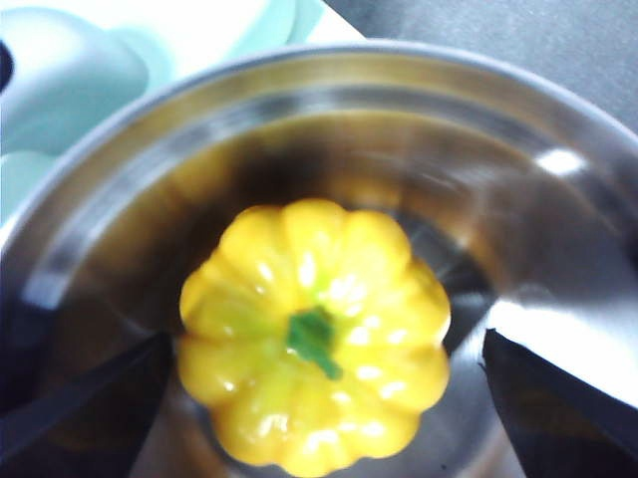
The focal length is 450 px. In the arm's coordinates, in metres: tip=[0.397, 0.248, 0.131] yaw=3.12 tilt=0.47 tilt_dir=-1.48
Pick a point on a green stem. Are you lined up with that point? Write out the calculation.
Green stem: pixel (311, 333)
Spot straight below the gripper: (330, 345)
Error right in the picture ≈ -0.004 m
Error up in the picture ≈ 0.006 m
Picture right, in the arm's axes = (cos(yaw), sin(yaw)) = (cos(3.12), sin(3.12)) = (-1.000, 0.022)
Picture up, in the arm's axes = (-sin(yaw), cos(yaw)) = (-0.022, -1.000)
Move = error right × picture right + error up × picture up = -0.004 × (-1.000, 0.022) + 0.006 × (-0.022, -1.000) = (0.004, -0.006) m
Goal = tip + move = (0.397, 0.248) + (0.004, -0.006) = (0.401, 0.242) m
Length of the move = √(0.004² + (-0.006)²) = 0.007 m
Lined up (within 0.02 m)? 0.007 < 0.02, so yes
